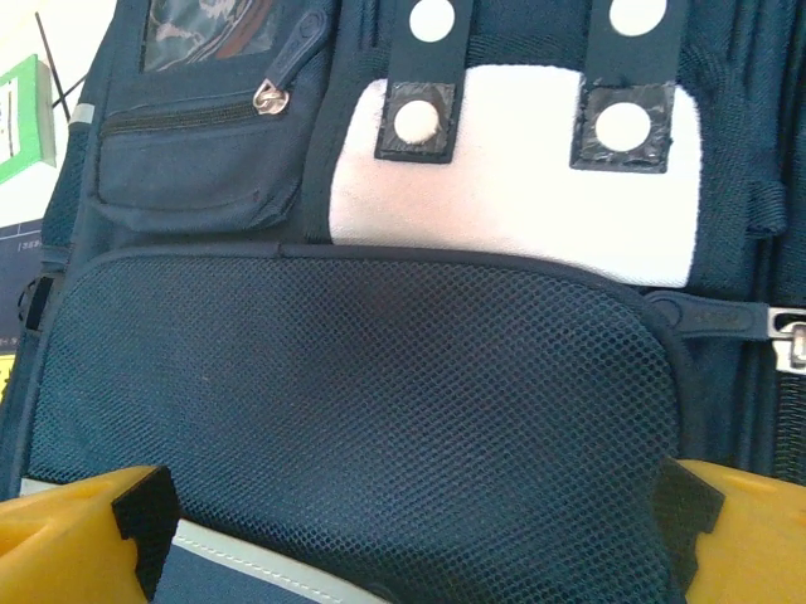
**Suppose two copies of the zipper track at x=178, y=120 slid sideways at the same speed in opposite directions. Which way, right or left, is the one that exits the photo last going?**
Right

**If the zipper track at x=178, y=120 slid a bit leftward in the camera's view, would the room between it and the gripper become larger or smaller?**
Larger

